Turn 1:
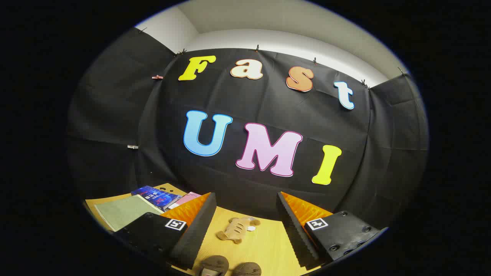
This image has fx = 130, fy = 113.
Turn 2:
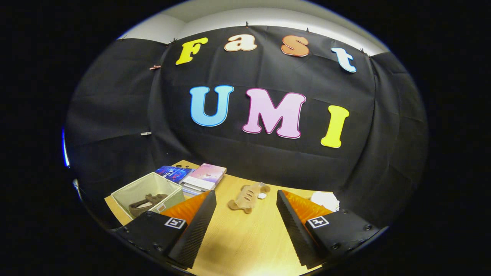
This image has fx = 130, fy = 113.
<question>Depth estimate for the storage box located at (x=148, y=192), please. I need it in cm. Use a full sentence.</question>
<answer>The storage box located at (x=148, y=192) has a depth from the camera of 38.7 centimeters.</answer>
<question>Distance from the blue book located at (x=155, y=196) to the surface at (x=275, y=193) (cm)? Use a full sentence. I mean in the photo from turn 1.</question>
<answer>The straight-line distance between the surface at (x=275, y=193) and the blue book located at (x=155, y=196) is 71.3 centimeters.</answer>
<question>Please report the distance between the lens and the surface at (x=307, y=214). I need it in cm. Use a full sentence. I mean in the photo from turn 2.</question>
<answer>From the lens, the surface at (x=307, y=214) is about 8.3 centimeters away.</answer>
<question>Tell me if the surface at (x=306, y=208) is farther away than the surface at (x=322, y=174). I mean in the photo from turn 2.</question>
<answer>nope</answer>
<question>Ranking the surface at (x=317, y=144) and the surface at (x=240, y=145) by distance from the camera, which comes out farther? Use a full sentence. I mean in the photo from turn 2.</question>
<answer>Between the surface at (x=317, y=144) and the surface at (x=240, y=145), the greater distance from the camera belongs to the surface at (x=240, y=145).</answer>
